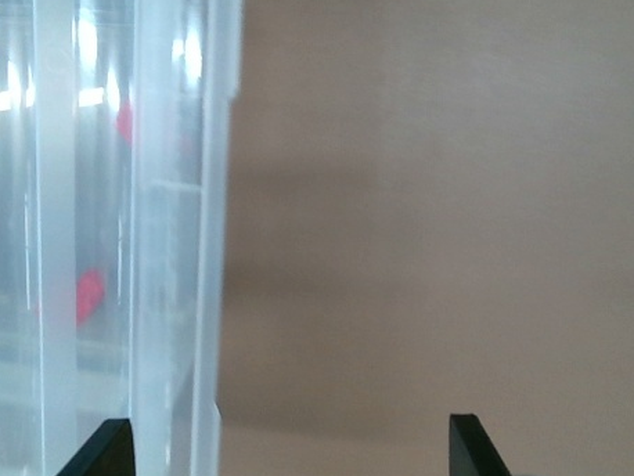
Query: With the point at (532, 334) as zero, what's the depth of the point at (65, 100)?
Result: -6.6 in
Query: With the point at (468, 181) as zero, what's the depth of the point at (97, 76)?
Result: -6.1 in
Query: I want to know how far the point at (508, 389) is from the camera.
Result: 19.7 in
